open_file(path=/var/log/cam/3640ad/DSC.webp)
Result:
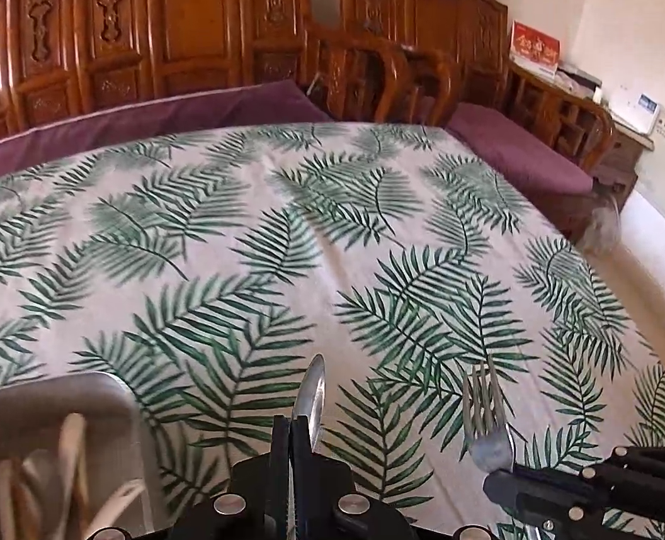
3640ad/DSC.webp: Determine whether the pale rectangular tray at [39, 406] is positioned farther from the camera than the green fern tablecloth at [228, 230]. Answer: nope
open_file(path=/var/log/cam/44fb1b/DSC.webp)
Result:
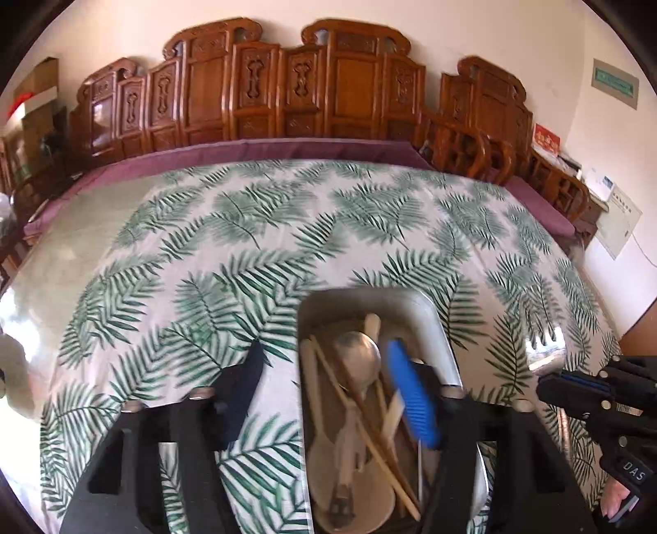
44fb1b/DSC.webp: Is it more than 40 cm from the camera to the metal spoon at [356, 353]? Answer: nope
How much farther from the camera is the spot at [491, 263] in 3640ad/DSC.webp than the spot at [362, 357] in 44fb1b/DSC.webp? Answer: 17.7 cm
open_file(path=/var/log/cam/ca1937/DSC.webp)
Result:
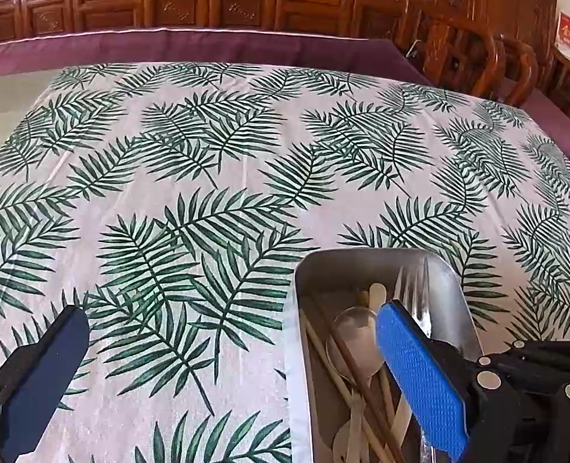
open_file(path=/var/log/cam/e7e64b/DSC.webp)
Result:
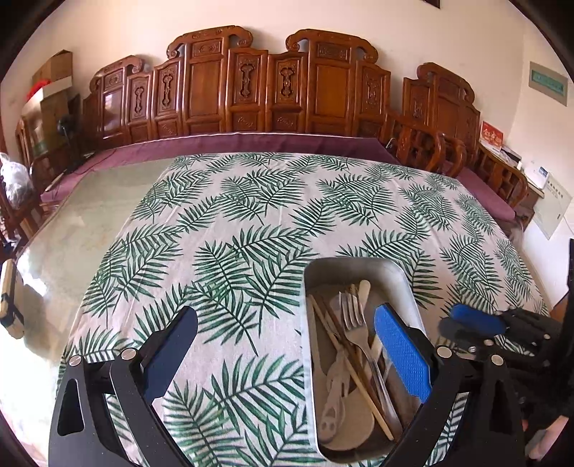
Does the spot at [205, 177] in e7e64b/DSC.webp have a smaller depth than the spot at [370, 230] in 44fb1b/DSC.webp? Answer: nope
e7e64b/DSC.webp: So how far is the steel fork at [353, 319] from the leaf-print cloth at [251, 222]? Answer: 22.6 cm
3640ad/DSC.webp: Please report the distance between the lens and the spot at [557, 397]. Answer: 27.4 cm
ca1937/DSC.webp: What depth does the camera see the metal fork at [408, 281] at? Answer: 26.5 cm
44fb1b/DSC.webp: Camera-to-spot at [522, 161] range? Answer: 109.8 cm
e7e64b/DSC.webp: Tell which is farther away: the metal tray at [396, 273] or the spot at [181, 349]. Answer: the metal tray at [396, 273]
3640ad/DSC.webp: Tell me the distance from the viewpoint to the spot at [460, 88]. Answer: 71.8 cm
